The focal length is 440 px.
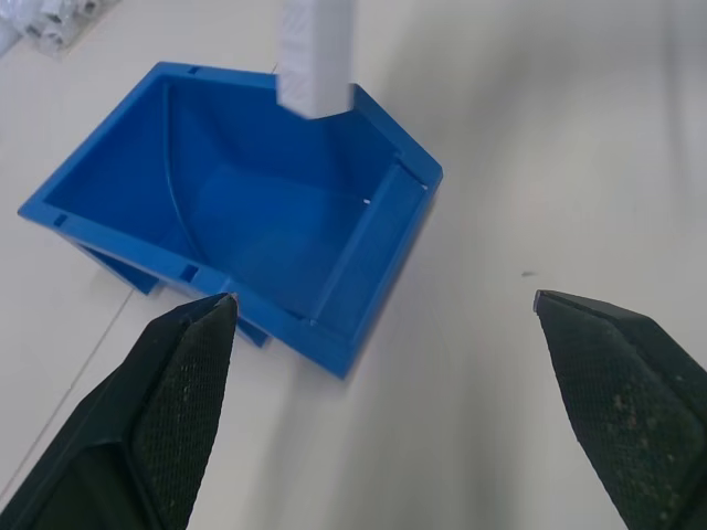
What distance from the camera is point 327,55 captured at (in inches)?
6.24

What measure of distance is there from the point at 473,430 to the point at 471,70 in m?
0.246

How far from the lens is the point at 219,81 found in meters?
0.244

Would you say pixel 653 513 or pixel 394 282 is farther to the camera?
pixel 394 282

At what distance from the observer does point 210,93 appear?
10.08 inches

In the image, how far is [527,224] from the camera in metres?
0.238

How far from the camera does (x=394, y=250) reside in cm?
20.8

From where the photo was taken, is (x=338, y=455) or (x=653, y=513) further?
(x=338, y=455)

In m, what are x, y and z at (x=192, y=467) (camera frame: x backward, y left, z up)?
(-0.073, 0.027, -0.034)

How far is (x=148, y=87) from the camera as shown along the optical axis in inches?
10.03

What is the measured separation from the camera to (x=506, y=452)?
0.594ft

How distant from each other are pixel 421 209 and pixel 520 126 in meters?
0.106

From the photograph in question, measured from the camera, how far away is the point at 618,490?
72 mm

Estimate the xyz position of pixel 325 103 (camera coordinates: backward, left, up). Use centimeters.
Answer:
(-16.9, 1.1, 6.4)

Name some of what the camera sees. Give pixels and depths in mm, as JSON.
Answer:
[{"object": "white block", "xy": [315, 55], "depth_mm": 155}]

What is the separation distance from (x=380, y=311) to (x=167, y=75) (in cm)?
18.9

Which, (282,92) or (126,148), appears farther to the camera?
(126,148)

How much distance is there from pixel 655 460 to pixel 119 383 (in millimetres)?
80
